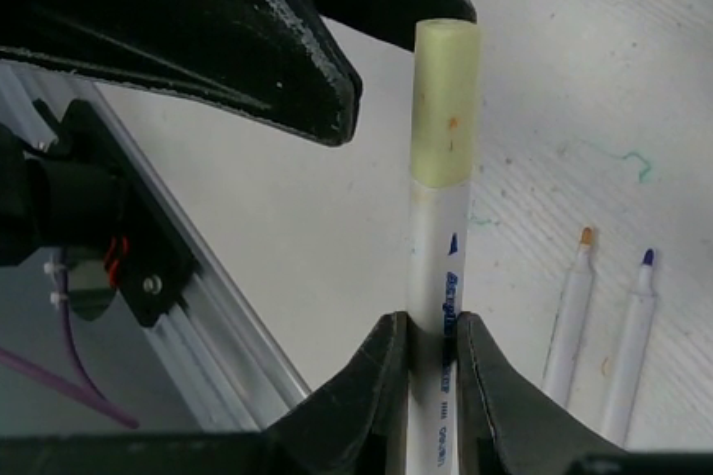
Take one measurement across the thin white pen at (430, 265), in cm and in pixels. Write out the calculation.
True span ~ 1.1 cm
Endpoints: (410, 265), (464, 267)
Span in pixels = sqrt((464 - 410)**2 + (267 - 265)**2) = 54 px
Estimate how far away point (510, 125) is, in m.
0.326
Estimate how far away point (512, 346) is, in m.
0.322
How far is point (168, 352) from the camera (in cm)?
46.1
